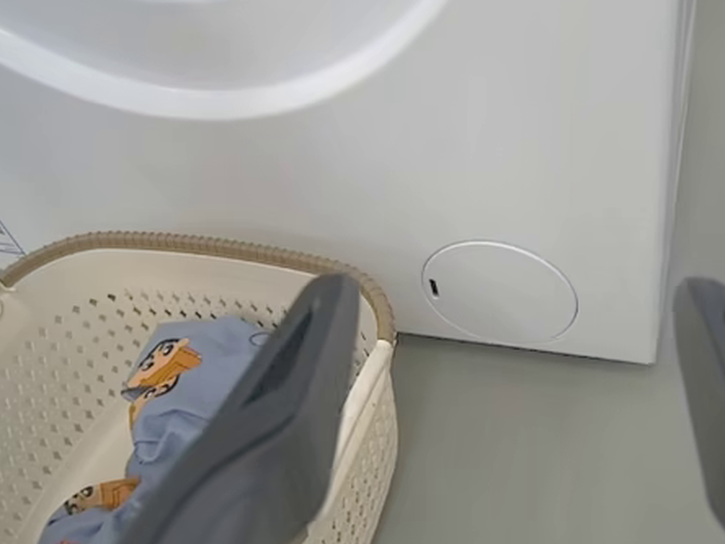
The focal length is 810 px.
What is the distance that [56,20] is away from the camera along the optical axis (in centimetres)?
50.6

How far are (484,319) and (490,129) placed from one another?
6.62 inches

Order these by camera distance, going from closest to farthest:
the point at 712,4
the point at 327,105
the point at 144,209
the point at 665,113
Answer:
the point at 665,113
the point at 327,105
the point at 144,209
the point at 712,4

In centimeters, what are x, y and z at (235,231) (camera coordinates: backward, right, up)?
(-57.3, -8.4, 2.9)

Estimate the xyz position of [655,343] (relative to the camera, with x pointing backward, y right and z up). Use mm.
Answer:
(-515, 189, -48)

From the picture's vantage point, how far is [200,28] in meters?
0.471

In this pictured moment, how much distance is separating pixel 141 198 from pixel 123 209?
0.078ft

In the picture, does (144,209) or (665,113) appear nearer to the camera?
(665,113)

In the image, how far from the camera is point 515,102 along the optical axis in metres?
0.408

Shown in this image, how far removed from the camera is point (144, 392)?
1.731 feet

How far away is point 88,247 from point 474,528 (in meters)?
0.307

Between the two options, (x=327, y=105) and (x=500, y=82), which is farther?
(x=327, y=105)

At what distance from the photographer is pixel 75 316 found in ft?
1.953

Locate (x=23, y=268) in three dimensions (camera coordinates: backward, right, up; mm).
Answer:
(-562, -214, 4)

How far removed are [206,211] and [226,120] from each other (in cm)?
9.1

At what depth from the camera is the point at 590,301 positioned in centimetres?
50.3

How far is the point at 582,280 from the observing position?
49.1 cm

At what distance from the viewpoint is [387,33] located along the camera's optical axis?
42.0 centimetres

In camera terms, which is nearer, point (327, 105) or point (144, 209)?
point (327, 105)

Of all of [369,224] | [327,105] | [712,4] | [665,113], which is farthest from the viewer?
[712,4]

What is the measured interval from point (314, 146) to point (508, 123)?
4.89 inches

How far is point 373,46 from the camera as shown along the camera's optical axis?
1.414 feet

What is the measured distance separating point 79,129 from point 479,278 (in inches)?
10.84
